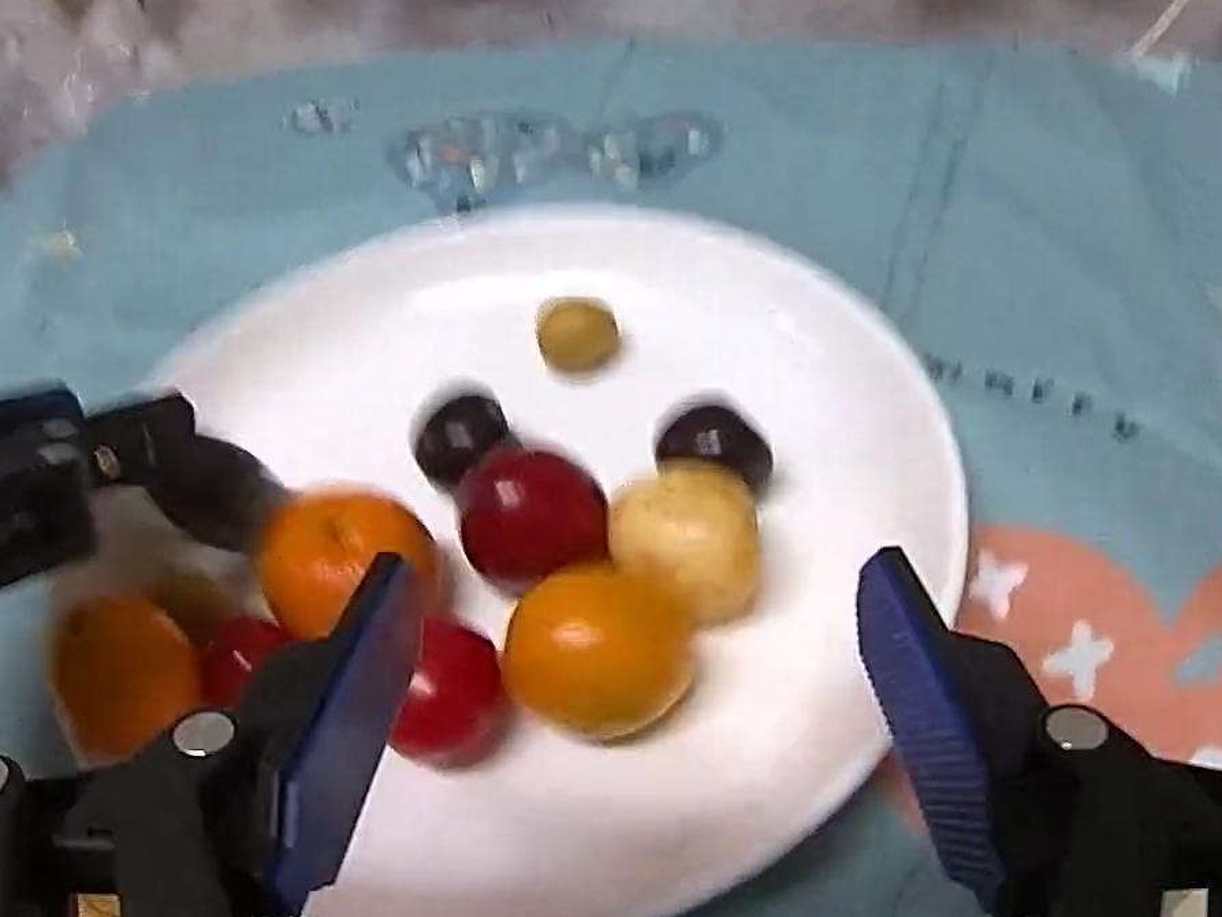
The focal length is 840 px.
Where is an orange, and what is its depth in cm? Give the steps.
Location: (599, 645)
Edge pixels: (516, 606), (685, 691)
Size in pixels = √((685 − 516)² + (691 − 606)²) = 189 px
Actual size ≈ 4.1 cm
Distance from the camera = focal length × actual size / size in pixels = 840 × 4.1 / 189 = 18.2 cm
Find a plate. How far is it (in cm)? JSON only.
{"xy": [561, 843], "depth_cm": 15.8}
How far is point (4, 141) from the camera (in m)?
0.841
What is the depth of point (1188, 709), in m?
0.156
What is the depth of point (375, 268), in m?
0.302
